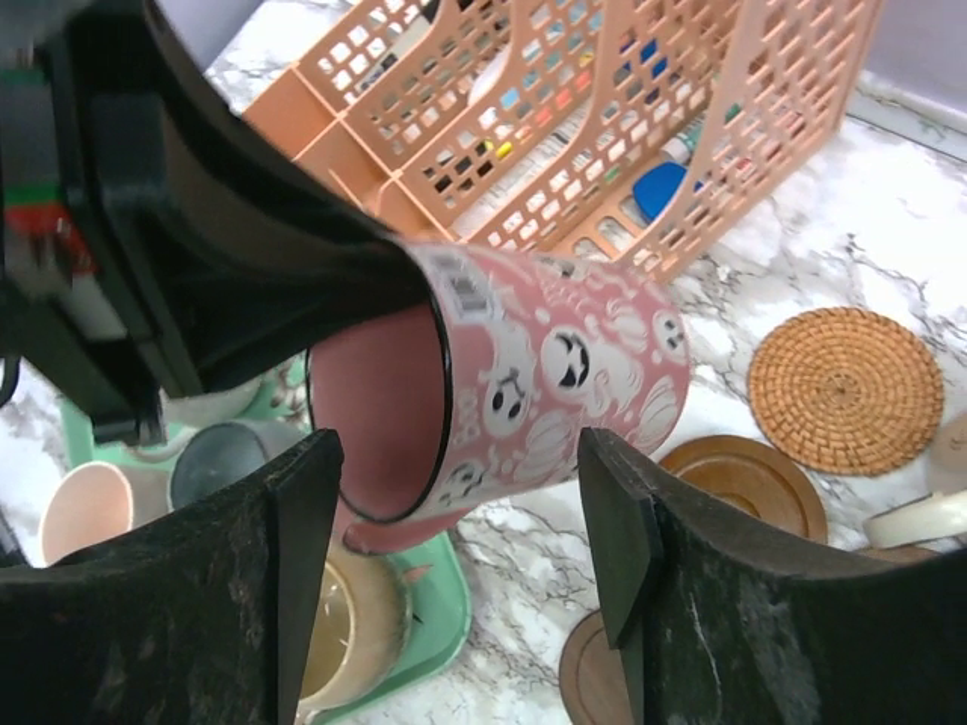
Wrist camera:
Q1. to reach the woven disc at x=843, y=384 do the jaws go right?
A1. yes

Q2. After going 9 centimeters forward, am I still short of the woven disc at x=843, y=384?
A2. yes

